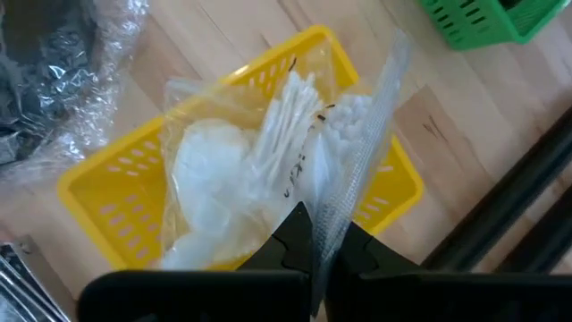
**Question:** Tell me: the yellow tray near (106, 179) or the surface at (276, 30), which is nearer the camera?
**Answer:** the yellow tray near (106, 179)

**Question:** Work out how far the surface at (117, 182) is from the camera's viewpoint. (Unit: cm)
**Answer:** 15.1 centimeters

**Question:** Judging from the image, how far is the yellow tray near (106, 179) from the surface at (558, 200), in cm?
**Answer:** 35.6 centimeters

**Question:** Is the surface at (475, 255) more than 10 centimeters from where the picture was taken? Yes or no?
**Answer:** yes

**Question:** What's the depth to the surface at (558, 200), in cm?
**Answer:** 26.0 centimeters

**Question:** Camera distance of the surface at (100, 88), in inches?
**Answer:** 7.0 inches

